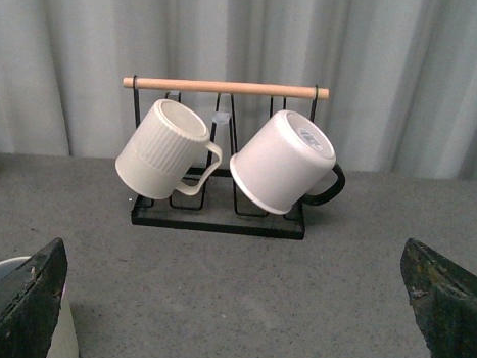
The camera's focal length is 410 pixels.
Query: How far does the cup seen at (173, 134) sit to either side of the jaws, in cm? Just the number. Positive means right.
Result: -3.0
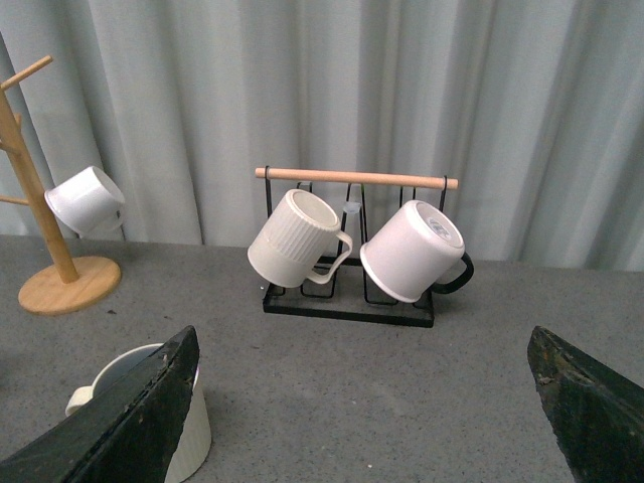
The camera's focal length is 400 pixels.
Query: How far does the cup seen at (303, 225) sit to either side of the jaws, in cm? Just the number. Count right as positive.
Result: -3.0
